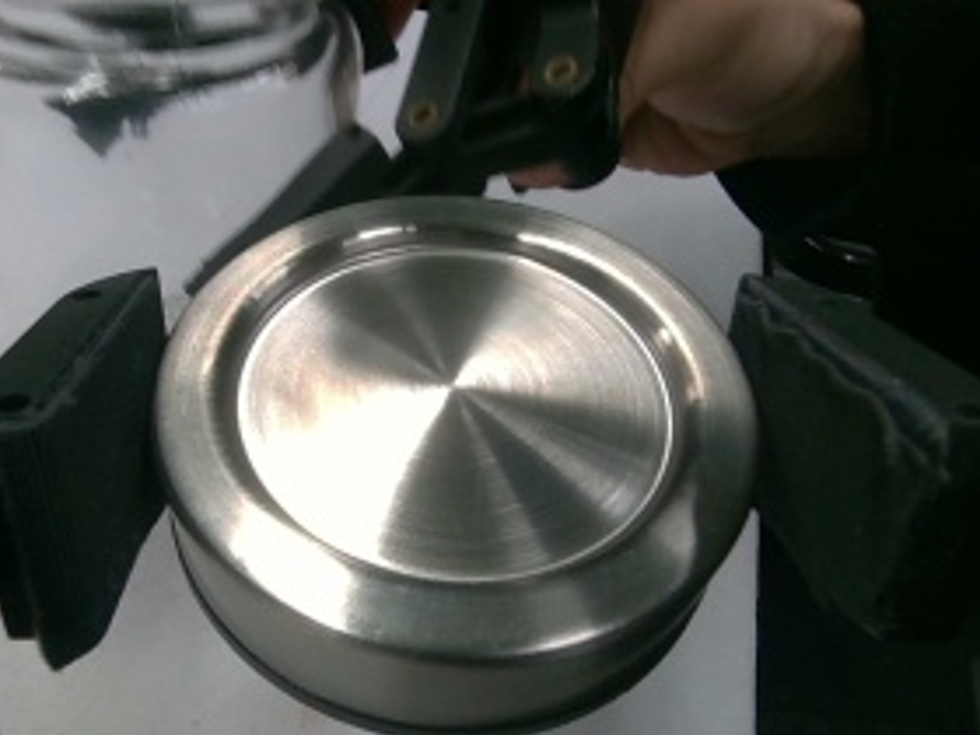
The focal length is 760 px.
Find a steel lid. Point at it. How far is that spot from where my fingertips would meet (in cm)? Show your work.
Where the fingertips would meet: pixel (432, 359), depth: about 10.8 cm
Steel lid: pixel (453, 481), depth: about 8.6 cm
Ahead = object depth - fingertip depth = 8.6 - 10.8 = -2.2 cm
Right of the fingertips: about 0.1 cm
Down from the fingertips: about 1.5 cm
Distance = sqrt(ahead^2 + right^2 + down^2) = sqrt((-2.2)^2 + 0.1^2 + 1.5^2) = 2.7 cm
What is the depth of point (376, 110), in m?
0.395
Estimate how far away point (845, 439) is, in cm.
8.2
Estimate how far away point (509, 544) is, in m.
0.082
